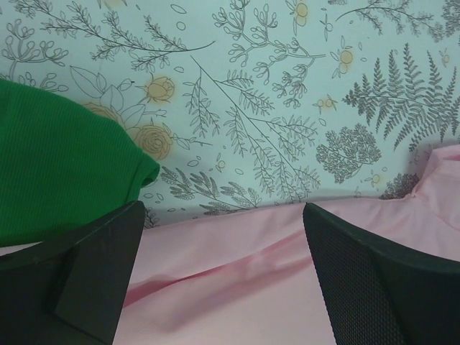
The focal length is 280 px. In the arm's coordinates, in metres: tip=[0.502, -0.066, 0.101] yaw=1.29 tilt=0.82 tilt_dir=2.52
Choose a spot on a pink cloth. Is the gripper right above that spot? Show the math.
Pink cloth: at (224, 279)
Spot straight below the gripper: (188, 186)
Gap right in the picture ≈ 0.032 m
Gap up in the picture ≈ -0.085 m
Picture right, in the arm's axes = (cos(yaw), sin(yaw)) = (cos(1.29), sin(1.29)) = (0.277, 0.961)
Picture up, in the arm's axes = (-sin(yaw), cos(yaw)) = (-0.961, 0.277)
Move = gap right × picture right + gap up × picture up = 0.032 × (0.277, 0.961) + (-0.085) × (-0.961, 0.277) = (0.091, 0.007) m
New position = tip + move = (0.502, -0.066) + (0.091, 0.007) = (0.593, -0.059) m
Length of the move = √(0.091² + 0.007²) = 0.091 m
Lined up (within 0.02 m)? 0.091 ≥ 0.02, so no
